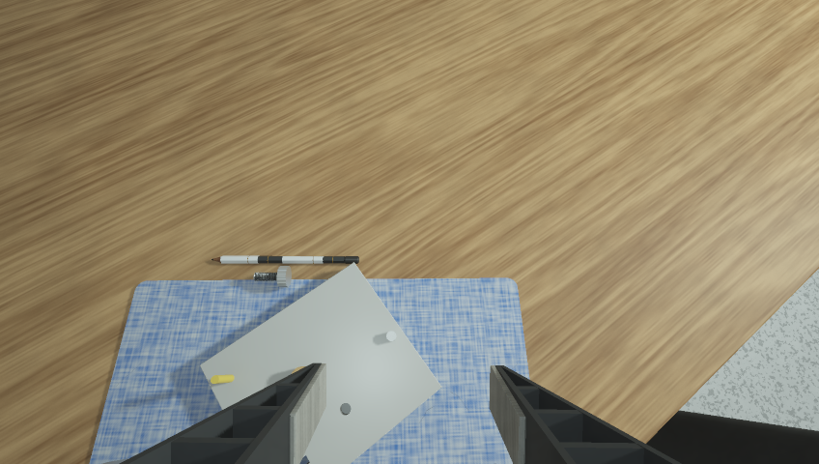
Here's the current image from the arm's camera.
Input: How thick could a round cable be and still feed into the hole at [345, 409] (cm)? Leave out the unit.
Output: 0.9
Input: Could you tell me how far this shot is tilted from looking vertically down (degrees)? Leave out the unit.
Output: 21
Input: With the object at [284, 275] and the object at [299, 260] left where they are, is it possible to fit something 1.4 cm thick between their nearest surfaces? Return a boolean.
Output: false
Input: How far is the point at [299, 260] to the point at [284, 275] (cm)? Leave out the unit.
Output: 2.4
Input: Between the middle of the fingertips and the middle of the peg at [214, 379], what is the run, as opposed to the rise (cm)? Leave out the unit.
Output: 13.2
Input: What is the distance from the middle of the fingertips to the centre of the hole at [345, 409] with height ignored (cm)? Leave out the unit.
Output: 4.8
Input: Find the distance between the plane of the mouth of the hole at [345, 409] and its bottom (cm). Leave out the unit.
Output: 0.9
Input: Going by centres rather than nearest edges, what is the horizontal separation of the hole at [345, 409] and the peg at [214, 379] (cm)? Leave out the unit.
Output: 9.4
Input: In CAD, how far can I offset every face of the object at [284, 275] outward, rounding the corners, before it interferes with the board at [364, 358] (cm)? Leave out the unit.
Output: 1.7
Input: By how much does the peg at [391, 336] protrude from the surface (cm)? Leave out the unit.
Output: 0.6
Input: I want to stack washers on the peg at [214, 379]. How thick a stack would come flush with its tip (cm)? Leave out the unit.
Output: 2.6
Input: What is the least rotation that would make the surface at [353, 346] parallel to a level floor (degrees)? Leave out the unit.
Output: 0
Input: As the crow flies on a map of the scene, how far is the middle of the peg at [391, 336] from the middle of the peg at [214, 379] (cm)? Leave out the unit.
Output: 13.0
